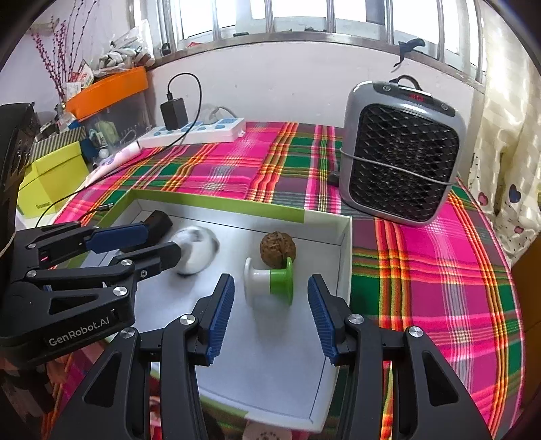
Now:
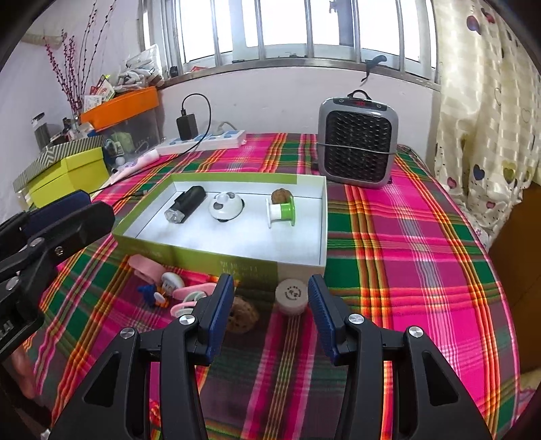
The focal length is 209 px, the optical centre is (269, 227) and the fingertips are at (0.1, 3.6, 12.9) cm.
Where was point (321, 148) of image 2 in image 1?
[347, 160]
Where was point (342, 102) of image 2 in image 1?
[387, 91]
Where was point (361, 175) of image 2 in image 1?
[403, 210]
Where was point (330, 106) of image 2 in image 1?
[369, 96]
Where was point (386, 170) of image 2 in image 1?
[438, 207]
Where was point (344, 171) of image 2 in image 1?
[379, 201]
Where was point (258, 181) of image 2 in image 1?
[245, 213]
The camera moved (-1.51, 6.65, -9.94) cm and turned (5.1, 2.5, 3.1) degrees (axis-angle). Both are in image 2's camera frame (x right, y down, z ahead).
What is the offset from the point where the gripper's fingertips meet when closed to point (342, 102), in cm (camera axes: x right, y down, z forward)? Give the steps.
In image 1: (387, 91)
Lens distortion: too large to triangulate
Estimated depth ≈ 22.9 cm
Right of the camera ≈ 9.7 cm
Down from the camera ≈ -16.5 cm
From the fingertips = (right, down, depth) − fingertips = (9.7, -16.5, 22.9) − (0.1, 3.6, 12.9) = (9.6, -20.1, 10.0) cm
Between the fingers? no
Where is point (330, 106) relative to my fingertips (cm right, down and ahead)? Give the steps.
In image 1: (369, 96)
Lens distortion: too large to triangulate
Estimated depth ≈ 23.8 cm
Right of the camera ≈ 8.3 cm
Down from the camera ≈ -16.2 cm
From the fingertips = (right, down, depth) − fingertips = (8.3, -16.2, 23.8) − (0.1, 3.6, 12.9) = (8.2, -19.8, 10.9) cm
Between the fingers? no
